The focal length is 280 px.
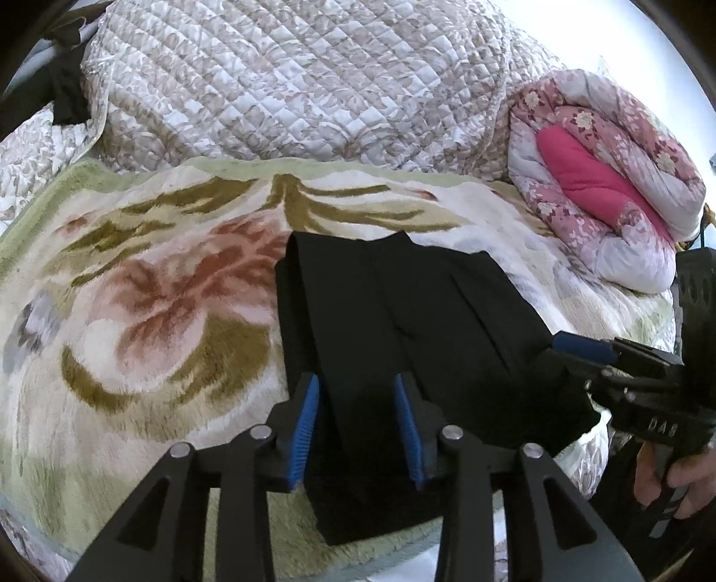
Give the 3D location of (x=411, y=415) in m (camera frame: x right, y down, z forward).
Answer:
(0.020, 0.037, 0.087)

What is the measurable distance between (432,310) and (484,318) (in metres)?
0.041

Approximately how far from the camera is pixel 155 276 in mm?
203

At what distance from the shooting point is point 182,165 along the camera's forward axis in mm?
288

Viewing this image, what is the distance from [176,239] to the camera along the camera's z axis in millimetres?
236

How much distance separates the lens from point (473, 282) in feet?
0.688

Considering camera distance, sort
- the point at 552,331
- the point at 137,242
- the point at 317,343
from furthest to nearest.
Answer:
the point at 552,331, the point at 137,242, the point at 317,343

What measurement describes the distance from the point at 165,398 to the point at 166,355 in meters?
0.034

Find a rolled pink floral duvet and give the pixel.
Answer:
(604, 179)

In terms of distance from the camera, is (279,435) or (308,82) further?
(308,82)

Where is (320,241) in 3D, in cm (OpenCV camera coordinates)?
(-2.3, -4.5, 18.3)

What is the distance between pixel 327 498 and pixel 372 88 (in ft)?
1.766

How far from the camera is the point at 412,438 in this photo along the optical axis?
78 mm

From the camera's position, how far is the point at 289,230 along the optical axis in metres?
0.271

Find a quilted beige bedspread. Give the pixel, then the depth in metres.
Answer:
(291, 89), 0.345 metres

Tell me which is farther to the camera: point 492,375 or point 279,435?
point 492,375

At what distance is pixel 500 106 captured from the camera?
1.350 feet

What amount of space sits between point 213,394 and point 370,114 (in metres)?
0.474

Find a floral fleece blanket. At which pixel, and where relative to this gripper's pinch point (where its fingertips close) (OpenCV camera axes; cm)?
[148,313], offset (-16.5, -3.0, 4.6)

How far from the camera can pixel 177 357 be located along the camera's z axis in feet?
0.504
